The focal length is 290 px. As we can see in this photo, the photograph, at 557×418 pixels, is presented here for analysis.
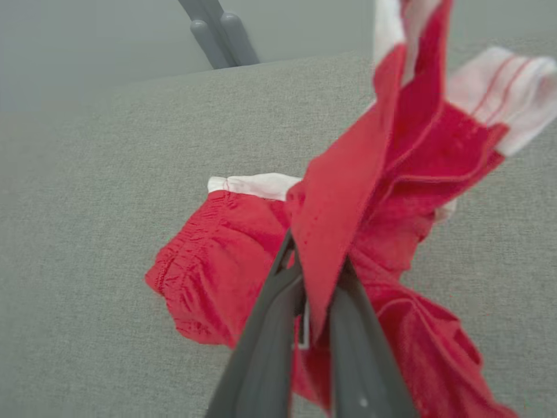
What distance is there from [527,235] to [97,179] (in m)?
0.377

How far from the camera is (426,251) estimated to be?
194 millimetres

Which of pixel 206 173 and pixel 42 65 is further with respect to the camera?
pixel 42 65

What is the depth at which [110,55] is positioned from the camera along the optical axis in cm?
67.8

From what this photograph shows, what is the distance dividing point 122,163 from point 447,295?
0.313 m

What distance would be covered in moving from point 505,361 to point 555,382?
0.029 metres

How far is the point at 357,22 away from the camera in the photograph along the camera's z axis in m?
0.551

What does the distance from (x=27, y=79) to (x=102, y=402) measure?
0.899 metres

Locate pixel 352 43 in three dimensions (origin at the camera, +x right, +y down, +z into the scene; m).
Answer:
(0.155, -0.348, 0.586)

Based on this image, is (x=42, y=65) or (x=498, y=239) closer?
(x=498, y=239)

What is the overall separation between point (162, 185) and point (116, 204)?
0.050m

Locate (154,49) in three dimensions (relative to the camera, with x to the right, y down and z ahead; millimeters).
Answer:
(-276, -358, 651)

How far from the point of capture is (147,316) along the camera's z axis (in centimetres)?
23.3

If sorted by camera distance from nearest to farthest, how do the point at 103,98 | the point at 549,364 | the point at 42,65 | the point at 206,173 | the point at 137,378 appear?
the point at 549,364 < the point at 137,378 < the point at 206,173 < the point at 103,98 < the point at 42,65

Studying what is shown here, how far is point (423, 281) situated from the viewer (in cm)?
18.8

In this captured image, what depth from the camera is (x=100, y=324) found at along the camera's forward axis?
243 mm

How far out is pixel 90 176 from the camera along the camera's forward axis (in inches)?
12.08

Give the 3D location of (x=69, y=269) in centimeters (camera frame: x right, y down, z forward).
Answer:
(-19.0, 5.5, 27.1)

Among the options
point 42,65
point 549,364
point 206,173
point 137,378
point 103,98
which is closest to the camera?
point 549,364

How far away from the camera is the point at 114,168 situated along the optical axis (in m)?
0.301

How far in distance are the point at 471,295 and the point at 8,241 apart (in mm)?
431

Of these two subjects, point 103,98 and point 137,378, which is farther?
point 103,98

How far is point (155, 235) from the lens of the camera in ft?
0.838
